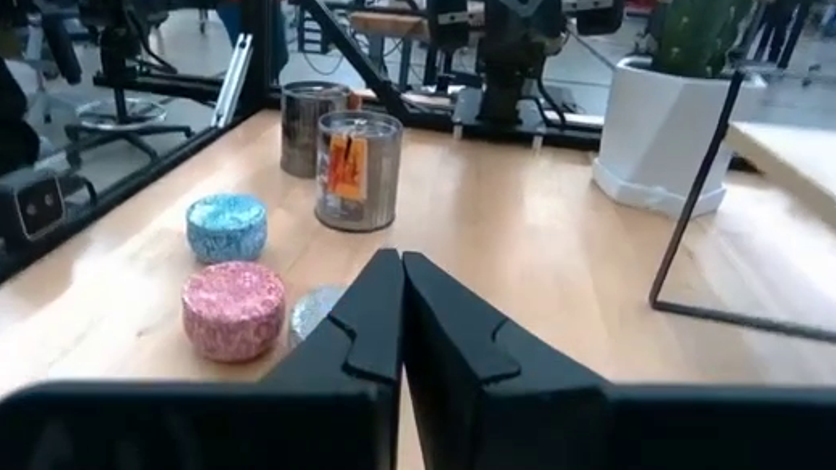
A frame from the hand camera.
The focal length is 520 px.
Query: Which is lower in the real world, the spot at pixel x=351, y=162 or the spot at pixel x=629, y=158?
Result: spot at pixel x=629, y=158
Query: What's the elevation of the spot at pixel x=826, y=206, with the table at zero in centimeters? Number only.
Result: 14.7
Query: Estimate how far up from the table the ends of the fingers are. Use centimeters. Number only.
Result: 17.3
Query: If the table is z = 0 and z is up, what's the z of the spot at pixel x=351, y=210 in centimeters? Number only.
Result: 2.4
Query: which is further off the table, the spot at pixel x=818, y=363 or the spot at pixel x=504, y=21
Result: spot at pixel x=504, y=21
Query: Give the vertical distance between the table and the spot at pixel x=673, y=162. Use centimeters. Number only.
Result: 5.8
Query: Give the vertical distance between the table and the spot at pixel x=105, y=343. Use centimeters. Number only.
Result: 0.0
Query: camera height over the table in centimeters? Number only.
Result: 23.5
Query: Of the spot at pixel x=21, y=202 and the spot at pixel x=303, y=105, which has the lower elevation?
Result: spot at pixel x=21, y=202
